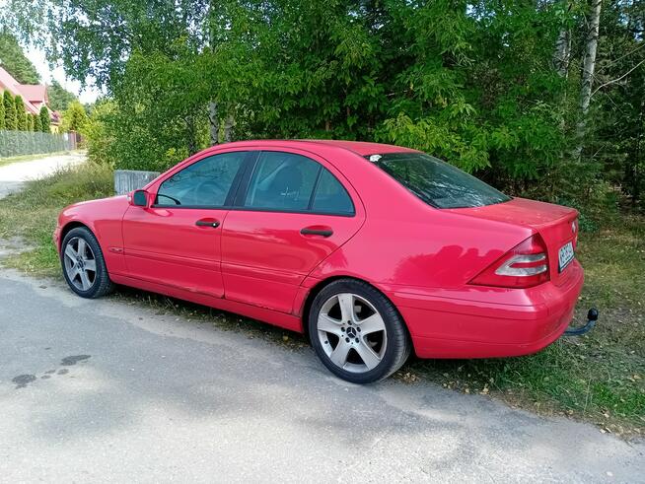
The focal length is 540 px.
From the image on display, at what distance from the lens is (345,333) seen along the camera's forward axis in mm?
3492

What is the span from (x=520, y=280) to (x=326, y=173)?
1.43 m

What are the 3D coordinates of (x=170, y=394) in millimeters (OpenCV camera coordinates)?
(-927, 930, 3314)

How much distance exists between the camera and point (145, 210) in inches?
182

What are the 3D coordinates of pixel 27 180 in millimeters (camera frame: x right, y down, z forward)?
(-10045, -2079, 18531)

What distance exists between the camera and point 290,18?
23.7 feet

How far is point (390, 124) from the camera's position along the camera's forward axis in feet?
21.2

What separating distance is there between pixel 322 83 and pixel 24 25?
926 cm

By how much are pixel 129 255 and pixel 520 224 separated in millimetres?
3279

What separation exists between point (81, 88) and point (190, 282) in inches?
430

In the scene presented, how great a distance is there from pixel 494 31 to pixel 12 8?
37.6 feet

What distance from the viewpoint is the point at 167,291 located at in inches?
181

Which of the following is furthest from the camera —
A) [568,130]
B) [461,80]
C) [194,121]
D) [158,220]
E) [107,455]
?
[194,121]

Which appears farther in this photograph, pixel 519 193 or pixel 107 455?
pixel 519 193

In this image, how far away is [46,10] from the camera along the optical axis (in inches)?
481

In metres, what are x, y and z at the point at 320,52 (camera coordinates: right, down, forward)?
(-0.03, -2.51, 7.23)

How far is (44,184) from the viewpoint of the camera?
15750mm

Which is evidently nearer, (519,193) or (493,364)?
(493,364)

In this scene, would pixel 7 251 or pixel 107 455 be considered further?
pixel 7 251

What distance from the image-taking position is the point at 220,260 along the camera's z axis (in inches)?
160

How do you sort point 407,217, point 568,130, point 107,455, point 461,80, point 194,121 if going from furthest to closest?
point 194,121, point 568,130, point 461,80, point 407,217, point 107,455

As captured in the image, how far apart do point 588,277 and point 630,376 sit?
8.39ft

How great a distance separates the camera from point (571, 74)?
9562mm
